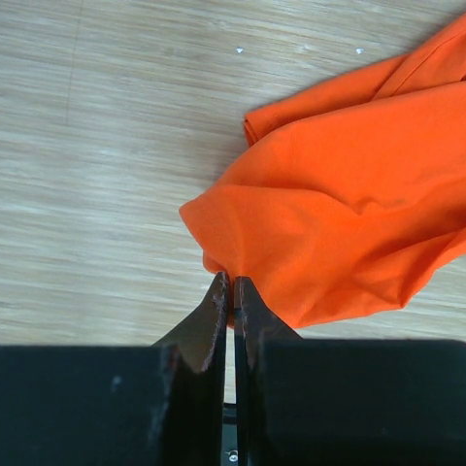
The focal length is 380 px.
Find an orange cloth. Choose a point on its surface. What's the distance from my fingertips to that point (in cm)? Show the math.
Where the fingertips would meet: pixel (234, 281), depth ≈ 14.9 cm
Orange cloth: pixel (409, 164), depth ≈ 27.5 cm
Forward = object depth − fingertip depth = 27.5 − 14.9 = 12.6 cm
Right of the fingertips ≈ 12.4 cm
Down from the fingertips ≈ -6.9 cm
Straight-line distance = √(forward² + right² + down²) = √(12.6² + 12.4² + (-6.9)²) = 19.0 cm
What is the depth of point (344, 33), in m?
0.253
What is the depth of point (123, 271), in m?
0.305
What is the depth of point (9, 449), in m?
0.029
